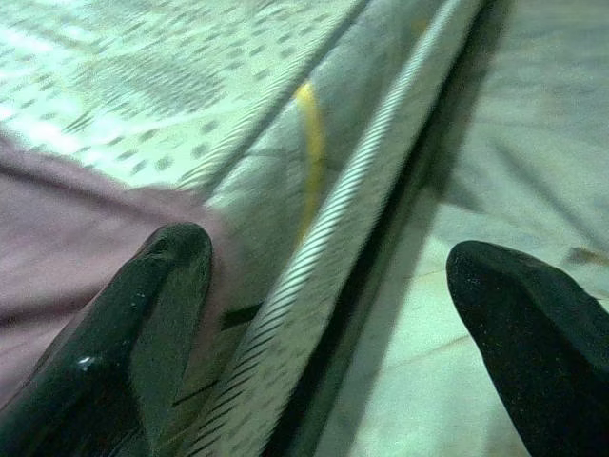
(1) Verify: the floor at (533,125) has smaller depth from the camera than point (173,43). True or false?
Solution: False.
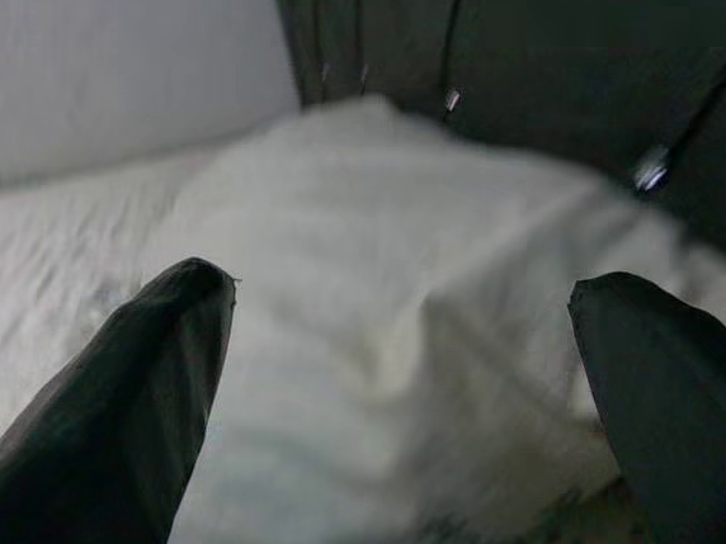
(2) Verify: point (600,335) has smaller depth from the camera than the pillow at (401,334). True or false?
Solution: True.
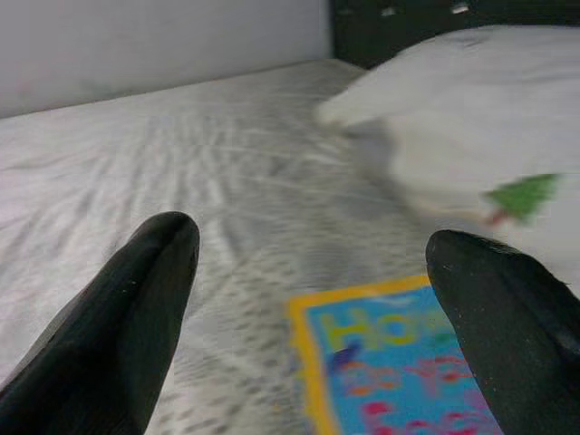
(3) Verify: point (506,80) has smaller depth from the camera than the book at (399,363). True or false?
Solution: False.
